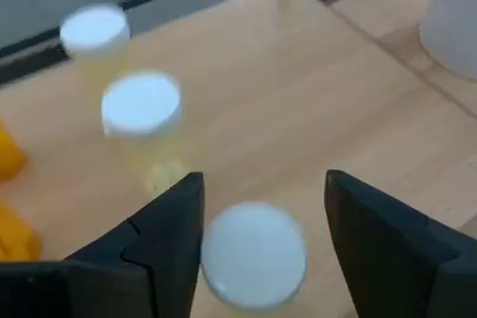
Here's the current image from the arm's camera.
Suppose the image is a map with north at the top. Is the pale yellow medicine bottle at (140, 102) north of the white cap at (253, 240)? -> yes
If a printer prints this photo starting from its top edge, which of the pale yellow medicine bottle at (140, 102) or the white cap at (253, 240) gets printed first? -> the pale yellow medicine bottle
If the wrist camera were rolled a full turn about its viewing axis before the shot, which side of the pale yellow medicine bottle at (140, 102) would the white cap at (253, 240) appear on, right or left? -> right
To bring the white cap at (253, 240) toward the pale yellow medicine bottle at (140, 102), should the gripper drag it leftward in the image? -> yes
